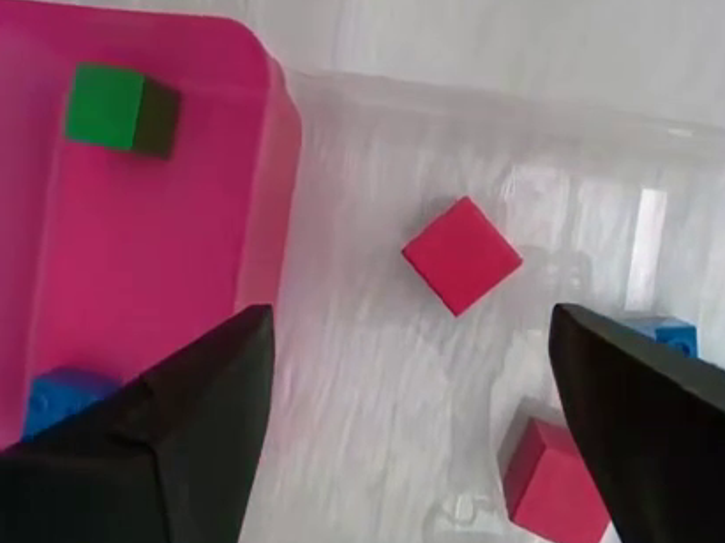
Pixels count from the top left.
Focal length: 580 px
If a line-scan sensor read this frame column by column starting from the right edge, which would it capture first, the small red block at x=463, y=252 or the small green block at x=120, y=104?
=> the small red block
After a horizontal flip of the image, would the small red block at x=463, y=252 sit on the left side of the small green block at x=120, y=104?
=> yes
